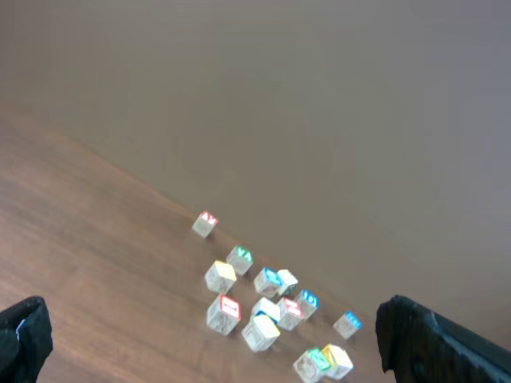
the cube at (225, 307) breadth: 0.04 m.
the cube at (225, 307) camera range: 0.42 m.
